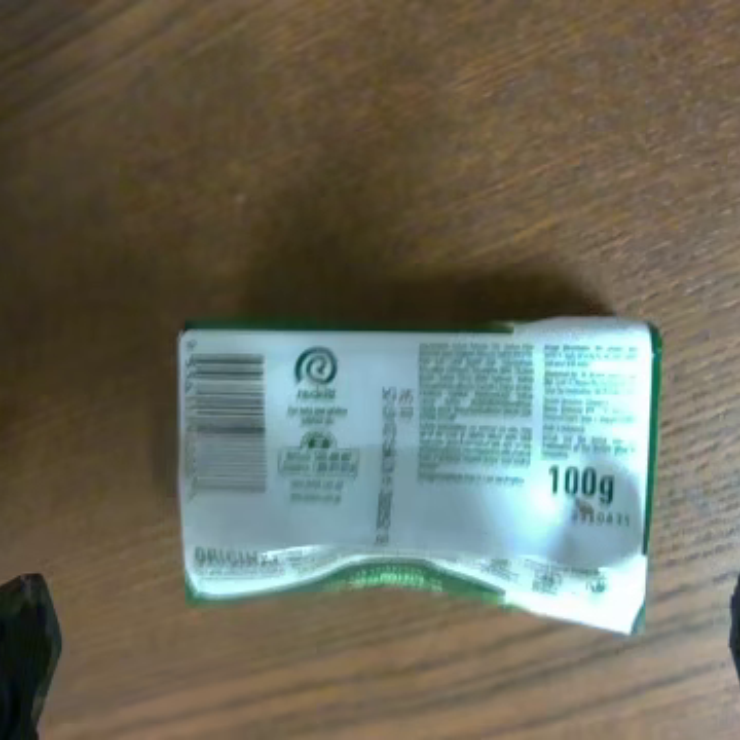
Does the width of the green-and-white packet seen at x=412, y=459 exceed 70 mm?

No.

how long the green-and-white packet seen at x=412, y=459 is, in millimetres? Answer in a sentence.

It comes to about 85 mm.

